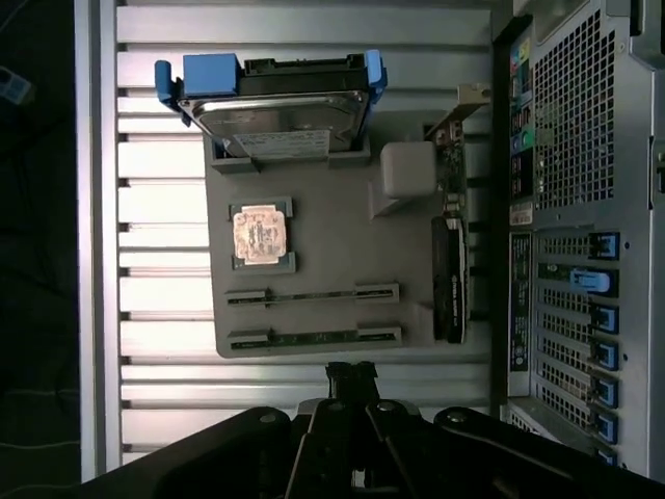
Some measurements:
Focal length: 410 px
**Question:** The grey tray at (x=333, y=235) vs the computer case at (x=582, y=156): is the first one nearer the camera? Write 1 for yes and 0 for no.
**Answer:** 0

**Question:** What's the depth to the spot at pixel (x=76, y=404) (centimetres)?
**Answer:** 118.6

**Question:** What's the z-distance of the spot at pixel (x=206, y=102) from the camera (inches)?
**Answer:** 8.3

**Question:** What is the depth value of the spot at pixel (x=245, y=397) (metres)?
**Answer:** 0.366

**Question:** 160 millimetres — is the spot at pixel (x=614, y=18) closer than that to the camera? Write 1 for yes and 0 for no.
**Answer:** 0

